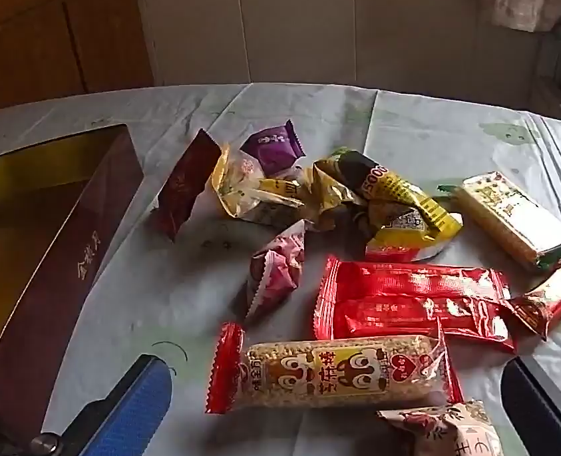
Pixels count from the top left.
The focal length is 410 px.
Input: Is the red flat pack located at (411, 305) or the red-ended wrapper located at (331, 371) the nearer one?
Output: the red-ended wrapper
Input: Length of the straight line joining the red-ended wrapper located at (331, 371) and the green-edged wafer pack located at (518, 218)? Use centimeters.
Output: 17.4 cm
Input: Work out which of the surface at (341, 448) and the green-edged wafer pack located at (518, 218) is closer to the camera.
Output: the surface at (341, 448)
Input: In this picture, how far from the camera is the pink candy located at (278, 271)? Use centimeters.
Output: 22.8 cm
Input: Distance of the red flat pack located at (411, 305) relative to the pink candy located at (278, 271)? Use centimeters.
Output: 7.5 cm
